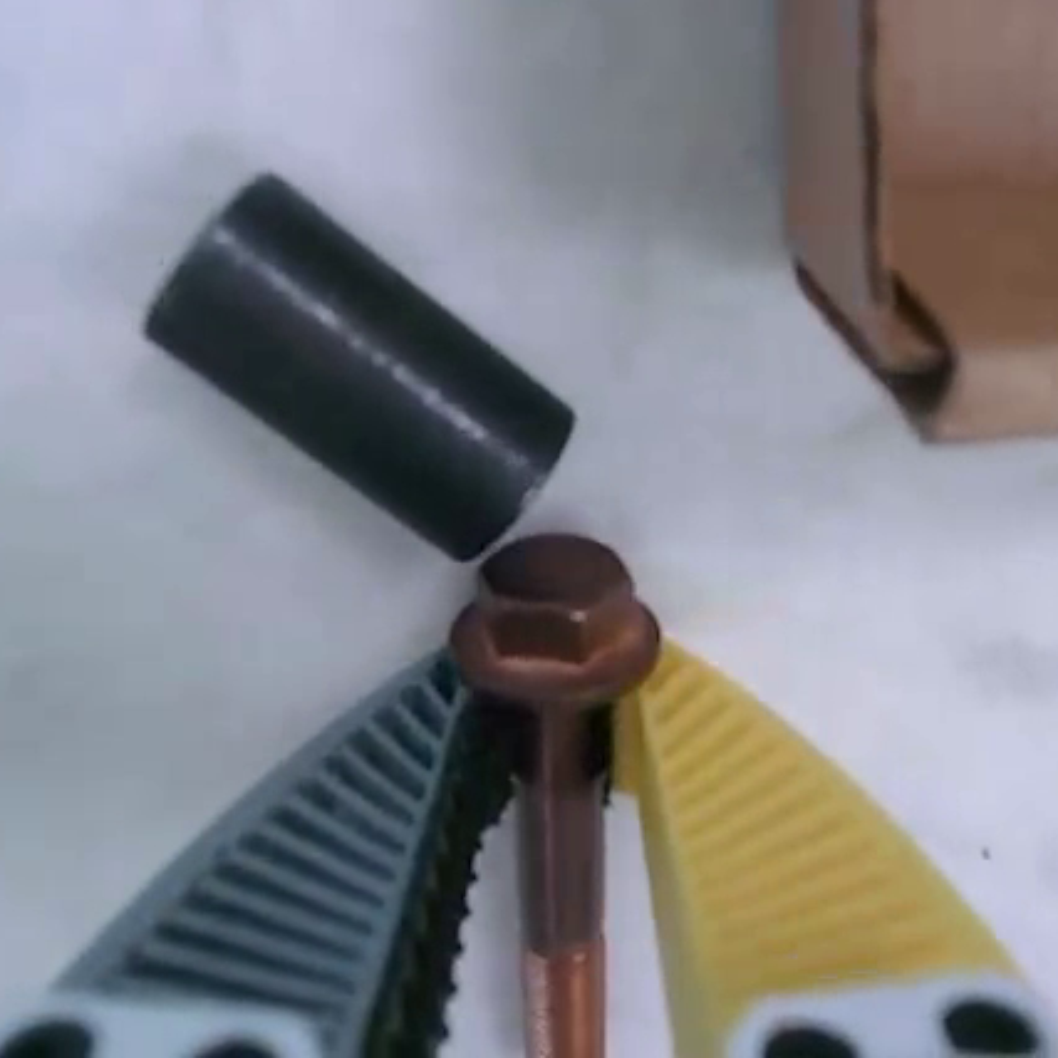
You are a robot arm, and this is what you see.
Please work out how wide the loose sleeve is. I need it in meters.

About 0.019 m

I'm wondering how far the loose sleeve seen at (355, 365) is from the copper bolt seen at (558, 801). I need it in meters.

About 0.050 m

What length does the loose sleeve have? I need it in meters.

About 0.037 m

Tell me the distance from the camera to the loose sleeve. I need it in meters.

About 0.101 m

